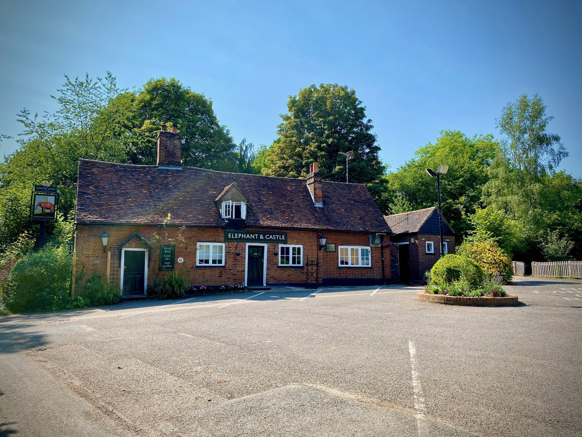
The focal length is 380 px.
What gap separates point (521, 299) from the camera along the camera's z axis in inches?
552

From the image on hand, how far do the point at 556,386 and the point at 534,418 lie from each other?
1.31 metres

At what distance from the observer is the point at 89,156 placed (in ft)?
97.4

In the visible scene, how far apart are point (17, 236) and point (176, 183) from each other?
9260mm

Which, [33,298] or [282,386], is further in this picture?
[33,298]

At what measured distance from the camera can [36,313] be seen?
13.4 metres

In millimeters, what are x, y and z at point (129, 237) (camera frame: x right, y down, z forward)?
(-7589, 877, 17855)

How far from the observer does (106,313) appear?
12606mm

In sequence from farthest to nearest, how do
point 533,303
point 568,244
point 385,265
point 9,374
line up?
point 568,244, point 385,265, point 533,303, point 9,374

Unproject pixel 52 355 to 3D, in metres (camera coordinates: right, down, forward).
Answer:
(-4.39, 2.53, 6.99)

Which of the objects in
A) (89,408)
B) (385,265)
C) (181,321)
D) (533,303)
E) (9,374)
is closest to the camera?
(89,408)

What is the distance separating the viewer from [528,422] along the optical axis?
4029 millimetres

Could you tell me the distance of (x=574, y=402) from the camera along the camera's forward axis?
453 cm

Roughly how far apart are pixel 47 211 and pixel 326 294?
13839 mm

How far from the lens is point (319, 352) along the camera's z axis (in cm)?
681

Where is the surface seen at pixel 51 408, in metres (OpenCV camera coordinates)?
(-2.93, 2.31, 4.62)

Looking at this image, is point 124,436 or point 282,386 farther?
point 282,386

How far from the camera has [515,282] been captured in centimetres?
2356

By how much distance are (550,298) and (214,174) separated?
1782 centimetres

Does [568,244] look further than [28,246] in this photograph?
Yes

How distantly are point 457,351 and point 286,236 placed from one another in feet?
49.3

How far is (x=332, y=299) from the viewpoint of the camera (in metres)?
15.1

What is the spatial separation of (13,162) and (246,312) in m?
30.2
